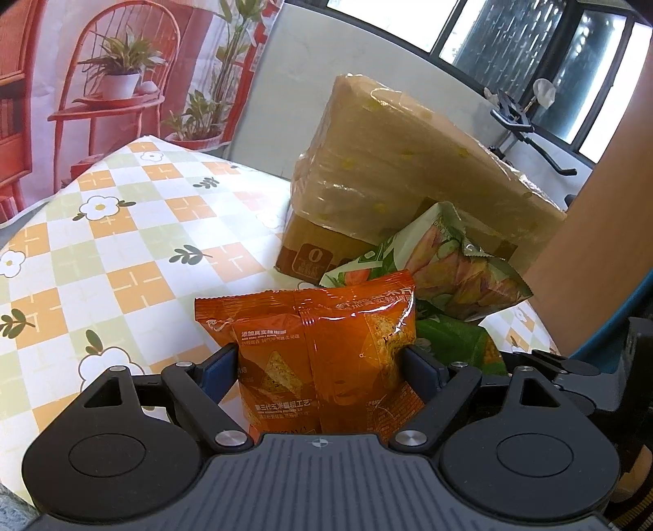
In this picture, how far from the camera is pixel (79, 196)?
About 29.5 cm.
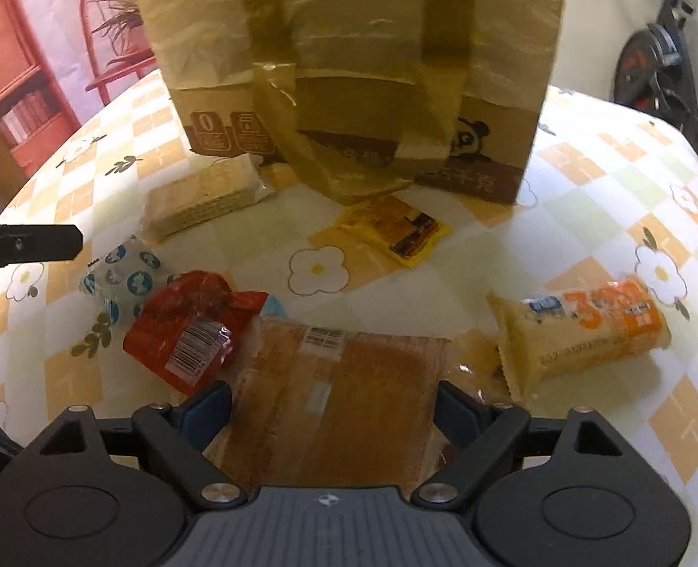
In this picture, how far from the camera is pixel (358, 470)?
About 10.3 cm.
